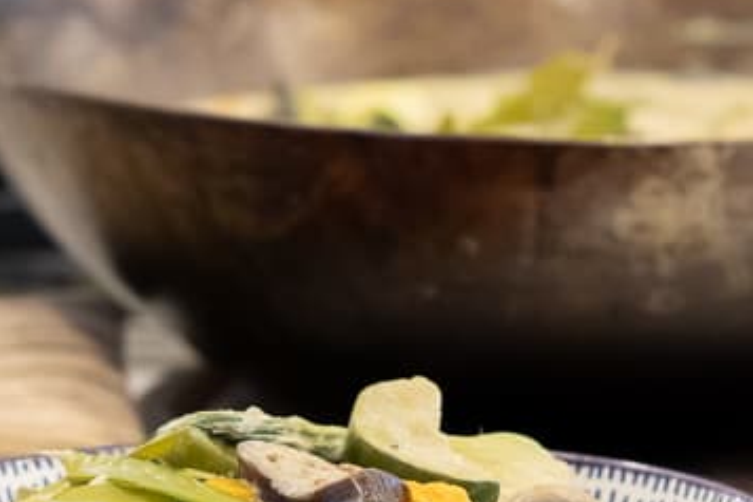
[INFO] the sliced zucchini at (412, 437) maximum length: 4 centimetres
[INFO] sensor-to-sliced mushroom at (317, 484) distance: 83 centimetres
